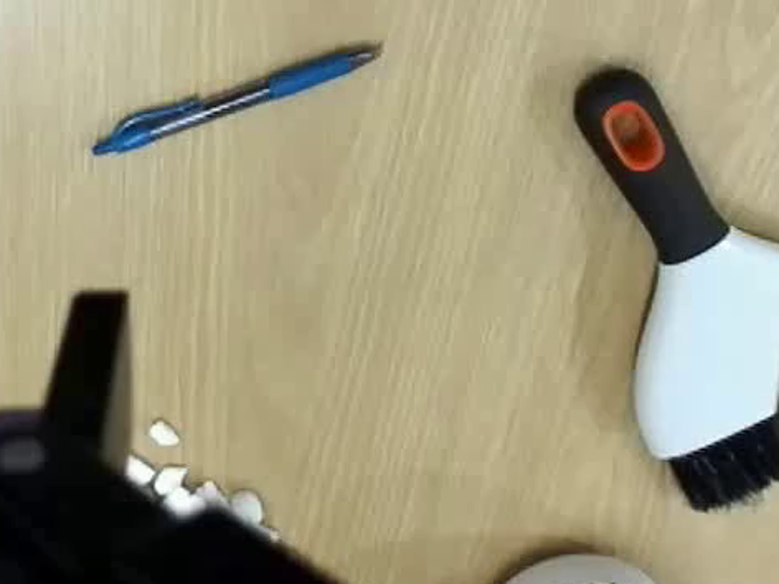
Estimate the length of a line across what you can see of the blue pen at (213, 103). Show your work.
Actual span ≈ 13.8 cm
Endpoints: (94, 145), (378, 46)
Apparent span = √((378 - 94)² + (145 - 46)²) = 301 px
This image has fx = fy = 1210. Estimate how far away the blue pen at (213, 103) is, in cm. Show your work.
Distance from the camera = focal length · actual span / apparent span = 1210 · 13.8 / 301 = 55.5 cm
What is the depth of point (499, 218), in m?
0.61
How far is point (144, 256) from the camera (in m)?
0.60
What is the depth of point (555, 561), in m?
0.72
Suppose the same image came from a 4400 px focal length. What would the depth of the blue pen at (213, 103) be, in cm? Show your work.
Distance from the camera = focal length · actual span / apparent span = 4400 · 13.8 / 301 = 201.7 cm
